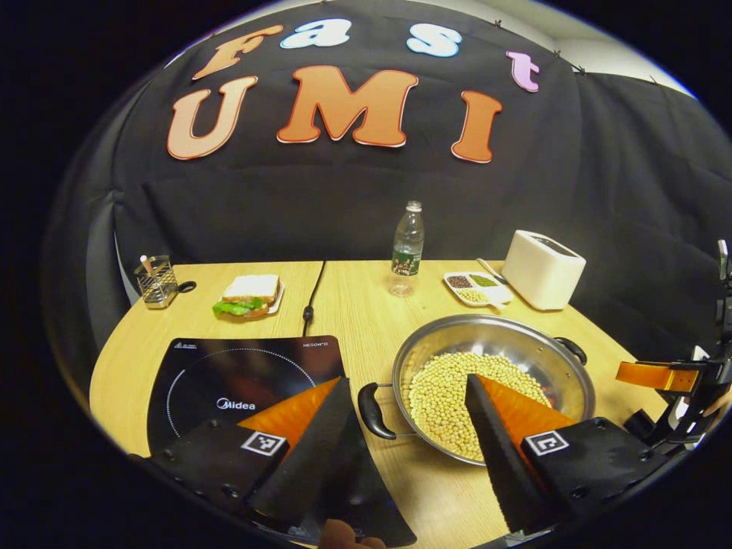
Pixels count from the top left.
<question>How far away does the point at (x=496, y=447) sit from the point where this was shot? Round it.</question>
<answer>Around 6 cm.</answer>
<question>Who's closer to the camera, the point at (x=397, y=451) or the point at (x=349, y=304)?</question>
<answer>The point at (x=397, y=451).</answer>
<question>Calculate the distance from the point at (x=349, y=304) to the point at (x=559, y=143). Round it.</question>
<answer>Around 90 cm.</answer>
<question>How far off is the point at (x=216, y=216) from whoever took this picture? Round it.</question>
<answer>Around 63 cm.</answer>
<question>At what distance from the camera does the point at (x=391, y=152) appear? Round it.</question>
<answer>Around 57 cm.</answer>
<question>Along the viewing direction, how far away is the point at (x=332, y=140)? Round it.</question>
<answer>Around 55 cm.</answer>
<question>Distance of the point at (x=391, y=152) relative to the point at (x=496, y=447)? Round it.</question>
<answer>Around 68 cm.</answer>
